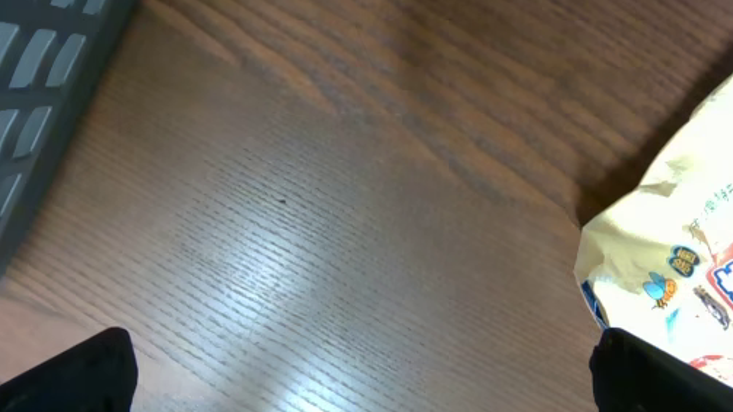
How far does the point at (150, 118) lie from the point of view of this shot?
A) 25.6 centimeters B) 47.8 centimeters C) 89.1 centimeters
A
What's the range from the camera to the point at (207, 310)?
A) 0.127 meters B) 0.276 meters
B
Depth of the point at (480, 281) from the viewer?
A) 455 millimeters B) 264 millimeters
B
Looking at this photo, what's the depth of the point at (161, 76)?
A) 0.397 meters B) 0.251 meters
B
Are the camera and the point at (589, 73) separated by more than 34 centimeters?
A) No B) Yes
A
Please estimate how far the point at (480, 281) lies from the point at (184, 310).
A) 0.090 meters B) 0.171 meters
B
